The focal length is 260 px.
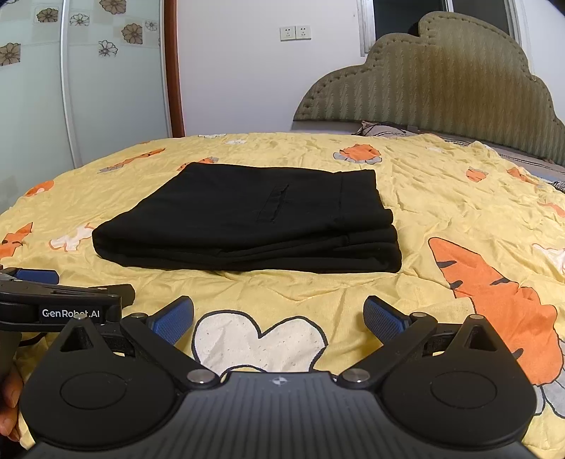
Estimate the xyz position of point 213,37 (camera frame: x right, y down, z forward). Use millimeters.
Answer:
(-384, -1148, 1157)

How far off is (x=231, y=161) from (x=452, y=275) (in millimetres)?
421

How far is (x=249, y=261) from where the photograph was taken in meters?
0.20

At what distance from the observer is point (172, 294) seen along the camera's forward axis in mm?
173

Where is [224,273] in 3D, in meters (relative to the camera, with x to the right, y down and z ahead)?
(-0.043, 0.028, 0.199)

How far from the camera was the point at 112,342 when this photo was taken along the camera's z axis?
0.07 meters

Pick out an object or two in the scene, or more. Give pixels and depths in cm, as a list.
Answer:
- pants (247, 219): 22.3 cm

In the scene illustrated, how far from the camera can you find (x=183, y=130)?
1466mm

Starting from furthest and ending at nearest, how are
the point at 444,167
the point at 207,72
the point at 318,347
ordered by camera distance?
the point at 207,72 → the point at 444,167 → the point at 318,347

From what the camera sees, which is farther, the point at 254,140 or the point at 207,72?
the point at 207,72

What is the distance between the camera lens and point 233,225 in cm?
21.4

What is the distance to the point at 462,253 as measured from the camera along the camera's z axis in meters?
0.20

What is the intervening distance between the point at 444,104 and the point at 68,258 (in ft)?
5.27

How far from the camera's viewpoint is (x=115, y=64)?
2.812ft

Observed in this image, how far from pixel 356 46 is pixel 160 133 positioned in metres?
1.21

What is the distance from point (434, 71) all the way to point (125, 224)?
1.52 meters

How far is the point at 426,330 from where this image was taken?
0.07 metres

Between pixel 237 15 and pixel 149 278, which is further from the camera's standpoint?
pixel 237 15
